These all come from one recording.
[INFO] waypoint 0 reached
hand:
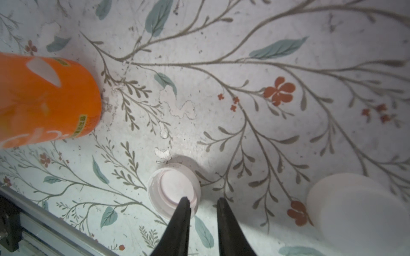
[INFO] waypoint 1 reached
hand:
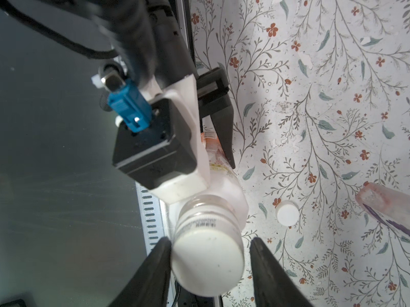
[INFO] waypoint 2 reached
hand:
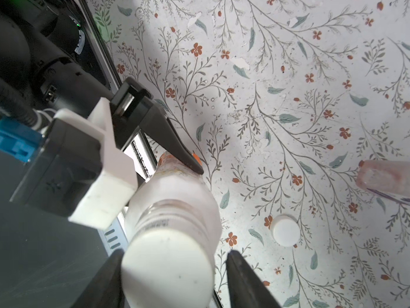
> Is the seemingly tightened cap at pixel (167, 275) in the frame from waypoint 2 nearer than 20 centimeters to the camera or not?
yep
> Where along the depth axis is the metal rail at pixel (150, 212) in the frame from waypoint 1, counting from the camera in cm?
33.4
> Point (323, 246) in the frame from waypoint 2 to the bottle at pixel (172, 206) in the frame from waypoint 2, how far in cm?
32.1
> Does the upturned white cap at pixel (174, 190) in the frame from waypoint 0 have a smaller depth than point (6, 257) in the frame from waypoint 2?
yep
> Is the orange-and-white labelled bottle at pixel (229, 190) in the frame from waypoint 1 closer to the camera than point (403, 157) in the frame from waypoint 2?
yep
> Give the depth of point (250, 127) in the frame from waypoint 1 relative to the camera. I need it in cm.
30.0
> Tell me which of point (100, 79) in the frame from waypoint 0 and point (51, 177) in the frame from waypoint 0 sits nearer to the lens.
point (100, 79) in the frame from waypoint 0
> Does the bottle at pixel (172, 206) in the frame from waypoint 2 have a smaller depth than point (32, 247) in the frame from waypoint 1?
yep
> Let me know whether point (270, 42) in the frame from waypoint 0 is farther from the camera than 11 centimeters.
nope
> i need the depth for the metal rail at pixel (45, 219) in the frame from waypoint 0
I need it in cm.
17.5
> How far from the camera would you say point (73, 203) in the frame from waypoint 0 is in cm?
15.5
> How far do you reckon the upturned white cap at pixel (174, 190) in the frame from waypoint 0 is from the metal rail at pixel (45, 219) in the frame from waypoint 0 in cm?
19.1
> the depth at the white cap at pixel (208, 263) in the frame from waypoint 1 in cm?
8.6
